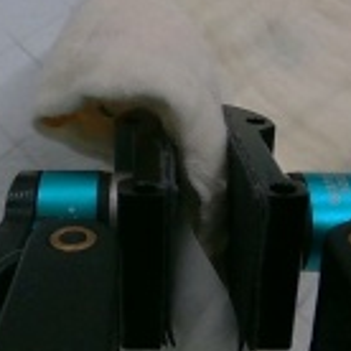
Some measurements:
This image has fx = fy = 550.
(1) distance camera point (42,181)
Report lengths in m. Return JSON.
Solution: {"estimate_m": 0.083}
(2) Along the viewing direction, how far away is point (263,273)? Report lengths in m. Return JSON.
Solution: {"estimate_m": 0.079}
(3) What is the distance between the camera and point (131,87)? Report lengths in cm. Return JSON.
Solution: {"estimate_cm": 9.3}
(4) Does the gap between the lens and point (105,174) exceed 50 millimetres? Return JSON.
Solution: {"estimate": true}
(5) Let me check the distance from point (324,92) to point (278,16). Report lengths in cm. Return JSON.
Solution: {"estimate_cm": 2.8}
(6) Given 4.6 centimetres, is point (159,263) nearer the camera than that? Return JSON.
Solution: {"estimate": false}
